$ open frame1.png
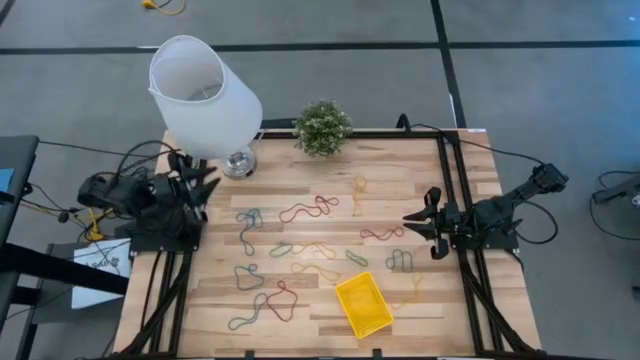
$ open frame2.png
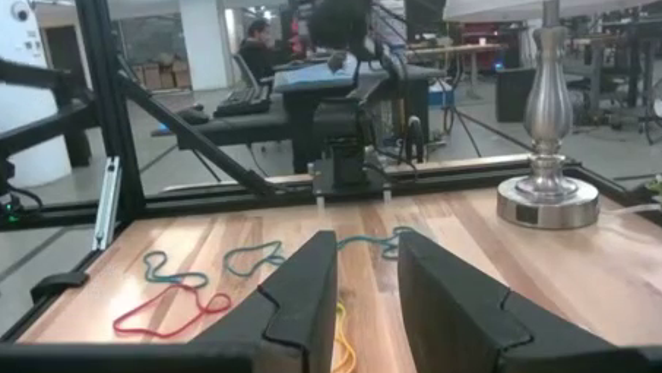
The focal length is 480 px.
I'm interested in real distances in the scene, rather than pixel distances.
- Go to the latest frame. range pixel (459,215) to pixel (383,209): 11cm.
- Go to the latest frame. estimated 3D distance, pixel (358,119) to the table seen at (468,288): 66cm.
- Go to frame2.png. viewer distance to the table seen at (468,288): 8cm.
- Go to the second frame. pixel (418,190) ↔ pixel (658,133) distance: 410cm.
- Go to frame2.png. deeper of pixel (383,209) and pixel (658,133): Pixel (658,133).
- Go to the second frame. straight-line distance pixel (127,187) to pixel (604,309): 66cm.
